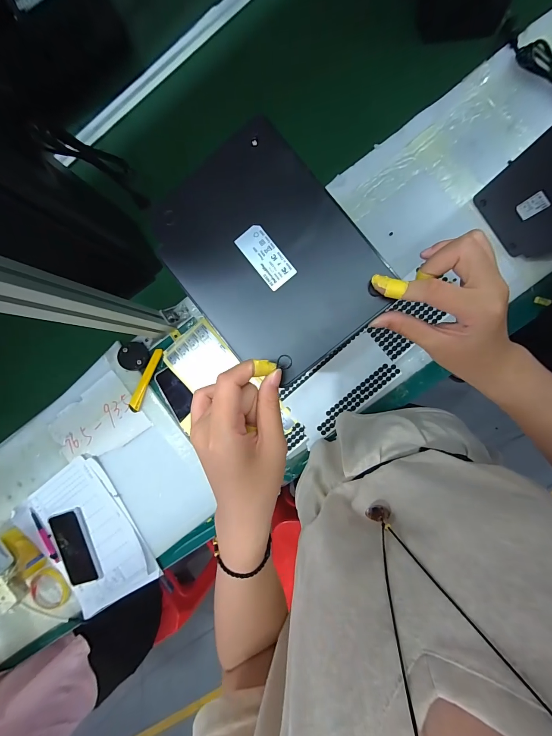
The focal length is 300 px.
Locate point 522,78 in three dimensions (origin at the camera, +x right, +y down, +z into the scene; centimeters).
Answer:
(43.3, -50.9, 52.9)

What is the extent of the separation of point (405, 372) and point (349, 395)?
114 mm

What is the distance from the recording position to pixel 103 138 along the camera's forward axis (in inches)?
25.18

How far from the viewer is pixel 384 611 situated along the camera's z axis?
19.5 cm

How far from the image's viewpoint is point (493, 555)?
185mm

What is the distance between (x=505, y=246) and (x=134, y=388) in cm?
76.8

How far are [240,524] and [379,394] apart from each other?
0.426 metres

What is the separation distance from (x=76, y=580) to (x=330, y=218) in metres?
0.866

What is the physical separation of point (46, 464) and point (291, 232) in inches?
30.28

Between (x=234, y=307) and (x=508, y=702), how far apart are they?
0.275m

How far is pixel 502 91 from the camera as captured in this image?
53.4 centimetres

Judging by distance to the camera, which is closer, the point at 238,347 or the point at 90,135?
the point at 238,347

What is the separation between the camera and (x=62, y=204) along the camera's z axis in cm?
41.5

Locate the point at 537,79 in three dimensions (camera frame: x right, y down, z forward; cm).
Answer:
(45.7, -50.3, 52.4)

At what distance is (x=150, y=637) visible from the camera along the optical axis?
90.9 cm

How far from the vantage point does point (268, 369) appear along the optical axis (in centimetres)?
22.3

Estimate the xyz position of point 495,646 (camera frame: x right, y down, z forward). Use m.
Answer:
(0.114, 0.145, 0.157)

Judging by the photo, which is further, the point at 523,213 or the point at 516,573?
the point at 523,213

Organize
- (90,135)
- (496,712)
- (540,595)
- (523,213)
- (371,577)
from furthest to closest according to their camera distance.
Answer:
(90,135) → (523,213) → (371,577) → (540,595) → (496,712)

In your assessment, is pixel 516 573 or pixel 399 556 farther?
pixel 399 556

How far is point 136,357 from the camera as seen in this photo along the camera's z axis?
623 millimetres

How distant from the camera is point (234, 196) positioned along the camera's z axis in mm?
255

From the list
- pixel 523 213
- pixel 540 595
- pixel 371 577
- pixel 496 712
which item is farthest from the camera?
pixel 523 213
